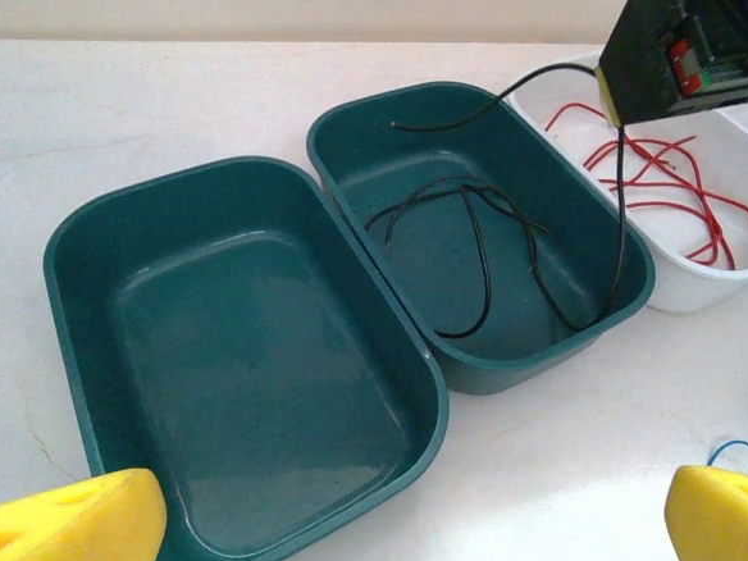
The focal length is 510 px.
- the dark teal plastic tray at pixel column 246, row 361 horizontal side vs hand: Left.
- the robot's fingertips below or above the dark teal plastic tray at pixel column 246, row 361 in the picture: Below.
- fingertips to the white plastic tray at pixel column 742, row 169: 17.5 inches.
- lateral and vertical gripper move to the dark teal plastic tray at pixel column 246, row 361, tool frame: Left: 4.1 inches / down: 3.9 inches.
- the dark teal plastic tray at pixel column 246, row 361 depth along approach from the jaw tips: 8.0 inches.
